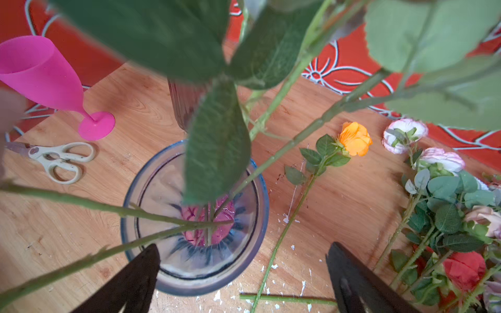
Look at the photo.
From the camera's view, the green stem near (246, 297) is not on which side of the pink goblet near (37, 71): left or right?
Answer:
left
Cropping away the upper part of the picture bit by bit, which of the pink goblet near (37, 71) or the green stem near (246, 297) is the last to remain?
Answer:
the green stem
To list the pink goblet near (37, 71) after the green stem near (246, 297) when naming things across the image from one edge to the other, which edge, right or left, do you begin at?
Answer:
right
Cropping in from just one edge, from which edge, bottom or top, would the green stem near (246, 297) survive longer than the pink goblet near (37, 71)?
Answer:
top
